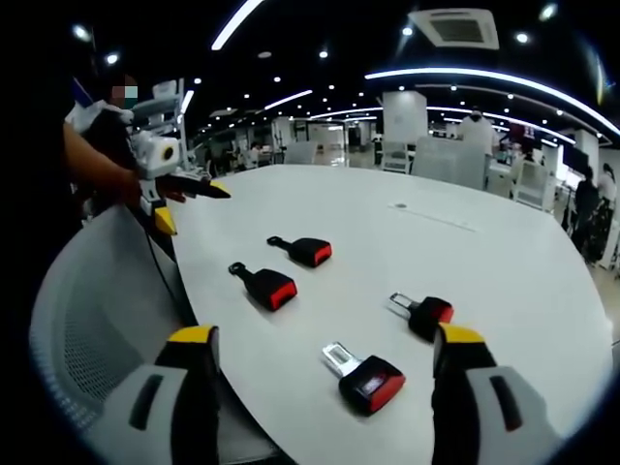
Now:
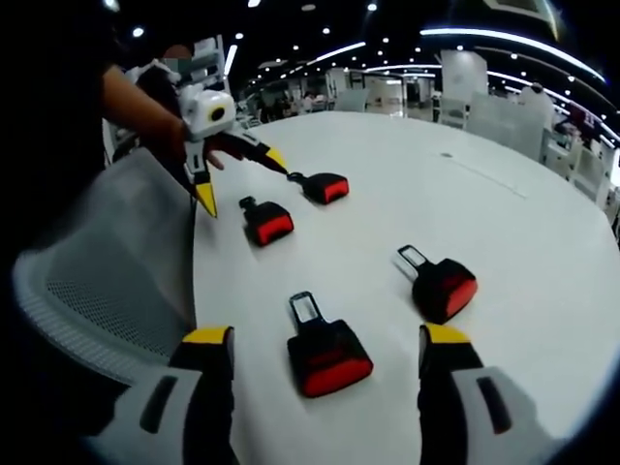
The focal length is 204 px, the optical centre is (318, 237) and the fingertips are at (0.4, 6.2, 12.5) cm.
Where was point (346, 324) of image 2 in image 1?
[377, 357]
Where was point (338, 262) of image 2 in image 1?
[345, 315]
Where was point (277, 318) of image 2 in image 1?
[315, 369]
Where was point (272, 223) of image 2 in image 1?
[280, 290]
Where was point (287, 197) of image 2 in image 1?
[275, 262]
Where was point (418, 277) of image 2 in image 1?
[410, 315]
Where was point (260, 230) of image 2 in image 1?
[271, 297]
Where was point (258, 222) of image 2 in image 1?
[267, 291]
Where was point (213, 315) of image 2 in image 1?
[252, 379]
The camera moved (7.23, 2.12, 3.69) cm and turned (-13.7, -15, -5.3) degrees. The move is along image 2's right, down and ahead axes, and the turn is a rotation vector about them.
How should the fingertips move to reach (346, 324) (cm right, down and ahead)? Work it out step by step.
Match in image 1: (377, 357)
Lens distortion: too large to triangulate
Depth ≈ 13.3 cm
Right of the camera ≈ 2.0 cm
Down from the camera ≈ 6.1 cm
From the fingertips = (right, down, depth) - fingertips = (2.0, 6.1, 13.3) - (0.4, 6.2, 12.5) = (1.6, -0.1, 0.8) cm
Between the fingers? maybe
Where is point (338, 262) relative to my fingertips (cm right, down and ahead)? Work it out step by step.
Match in image 1: (345, 315)
Lens distortion: small
Without the rotation = (345, 315) rotated by (13.7, 15, 5.3) degrees = (394, 271)
Disparity in x = 394 - 338 = 56 px
Pixels from centre = 394 - 318 = 76 px
Depth = (focal length × move right - pixels from centre × move ahead) / disparity = (204 × 7.23 - 76 × 3.69) / 56 = (1474.92 - 280.44) / 56 = 1194.48 / 56 = 21.3 cm
Right of the camera = (x - centre x) × depth / focal length = (338 - 318) × 21.3 / 204 = 2.1 cm
Down from the camera = (y - centre y) × depth / focal length = (262 - 237) × 21.3 / 204 = 2.6 cm
From the fingertips = (right, down, depth) - fingertips = (2.1, 2.6, 21.3) - (0.4, 6.2, 12.5) = (1.7, -3.6, 8.8) cm
Between the fingers? no
